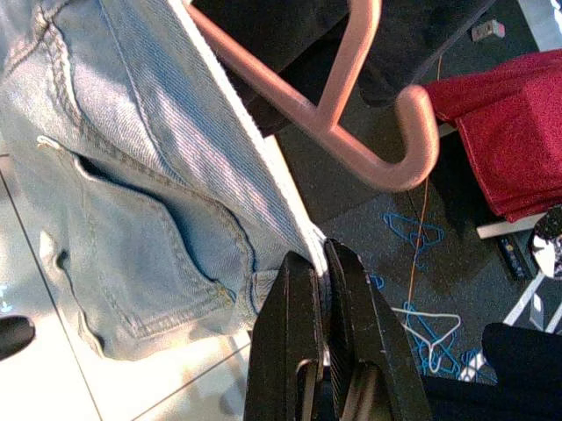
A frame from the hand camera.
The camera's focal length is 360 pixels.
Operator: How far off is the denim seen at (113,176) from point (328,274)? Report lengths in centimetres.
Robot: 9.8 centimetres.
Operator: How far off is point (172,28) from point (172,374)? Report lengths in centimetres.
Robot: 80.8 centimetres.
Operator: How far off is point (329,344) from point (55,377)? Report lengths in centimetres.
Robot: 75.9 centimetres.
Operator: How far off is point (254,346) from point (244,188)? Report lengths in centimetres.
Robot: 4.0 centimetres.
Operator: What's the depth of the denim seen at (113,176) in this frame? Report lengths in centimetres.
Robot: 14.1 centimetres.
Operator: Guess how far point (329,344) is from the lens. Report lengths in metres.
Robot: 0.085 metres.
